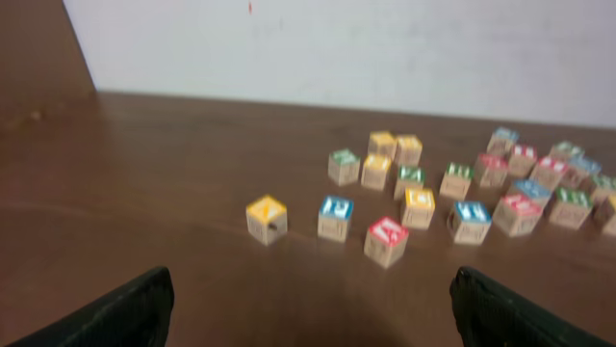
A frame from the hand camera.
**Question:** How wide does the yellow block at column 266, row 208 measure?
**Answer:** 2.9 cm.

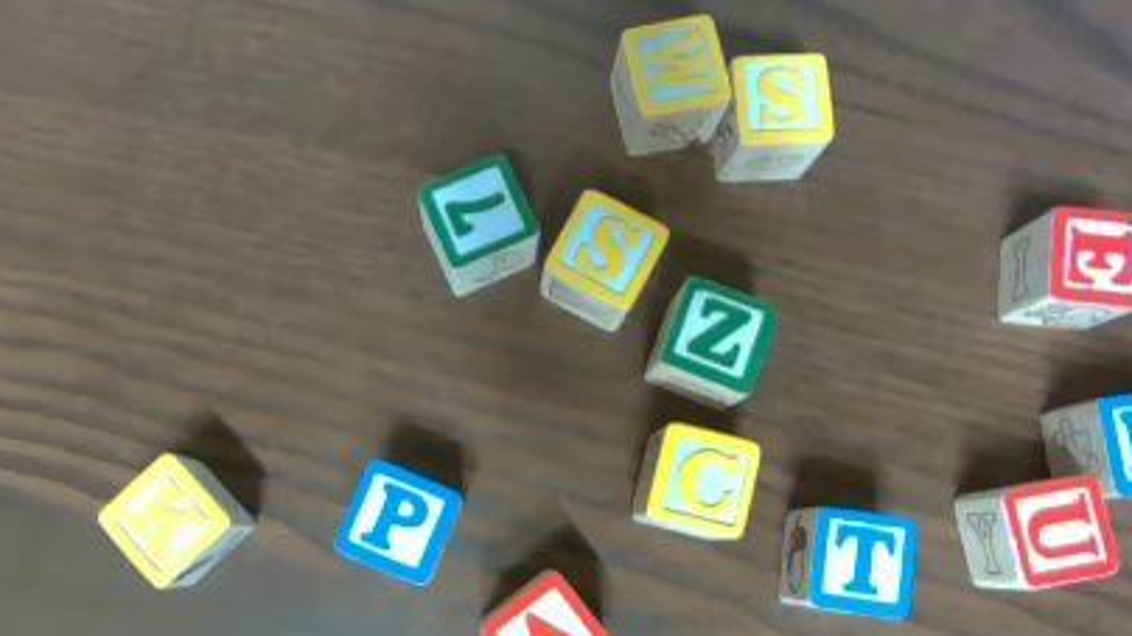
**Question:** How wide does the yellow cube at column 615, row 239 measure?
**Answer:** 3.0 cm.

